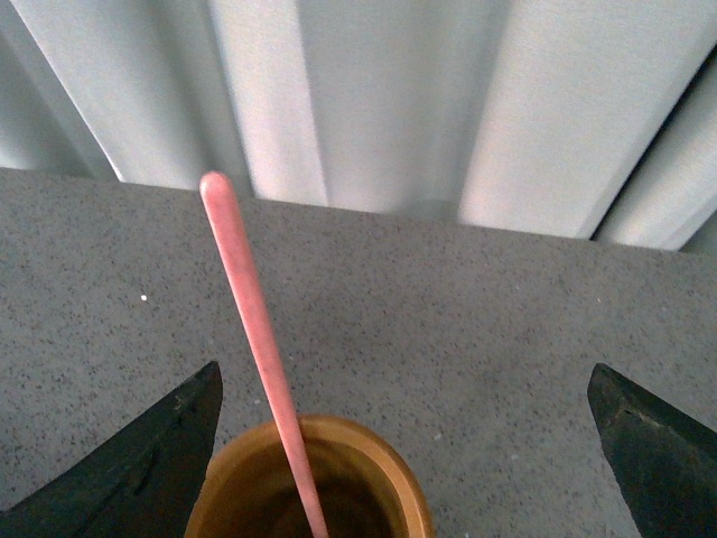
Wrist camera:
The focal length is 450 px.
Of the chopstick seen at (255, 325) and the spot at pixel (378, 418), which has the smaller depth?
The chopstick seen at (255, 325)
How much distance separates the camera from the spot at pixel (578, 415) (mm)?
Approximately 288 millimeters
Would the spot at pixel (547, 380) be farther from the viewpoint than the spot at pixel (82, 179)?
No
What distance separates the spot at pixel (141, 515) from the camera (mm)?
Approximately 70 millimeters
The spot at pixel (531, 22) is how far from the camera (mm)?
Approximately 244 millimeters
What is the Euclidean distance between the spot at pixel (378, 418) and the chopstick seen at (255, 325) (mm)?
Approximately 182 millimeters
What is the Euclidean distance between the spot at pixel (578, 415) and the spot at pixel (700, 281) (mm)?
Approximately 165 millimeters
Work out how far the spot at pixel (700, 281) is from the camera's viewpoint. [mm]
Approximately 349 millimeters
